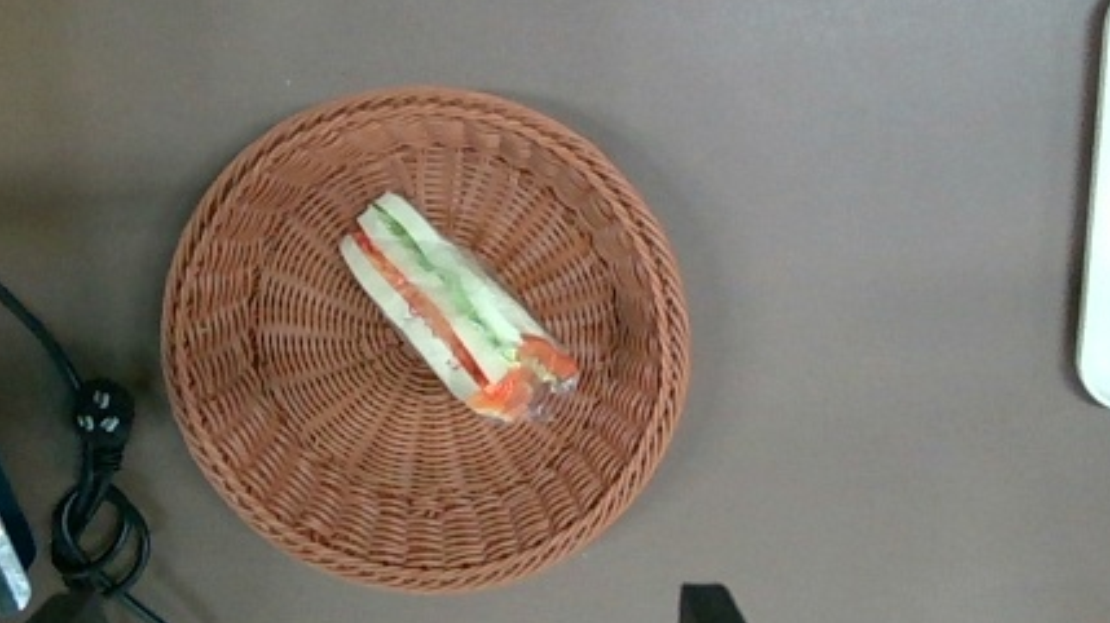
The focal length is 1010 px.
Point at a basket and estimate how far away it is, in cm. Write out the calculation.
Location: (397, 557)
Edges: (172, 404), (677, 278)
Size in pixels = √((677 − 172)² + (404 − 278)²) = 520 px
Real size ≈ 28.9 cm
Distance = focal length × real size ÷ size in pixels = 1010 × 28.9 ÷ 520 = 56.1 cm
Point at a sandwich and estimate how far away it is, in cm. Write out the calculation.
Location: (456, 308)
Edges: (417, 350), (490, 277)
Size in pixels = √((490 − 417)² + (350 − 277)²) = 103 px
Real size ≈ 5.2 cm
Distance = focal length × real size ÷ size in pixels = 1010 × 5.2 ÷ 103 = 51.0 cm
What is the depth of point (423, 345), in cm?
50.6
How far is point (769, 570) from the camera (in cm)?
63.2
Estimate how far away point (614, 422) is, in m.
0.582
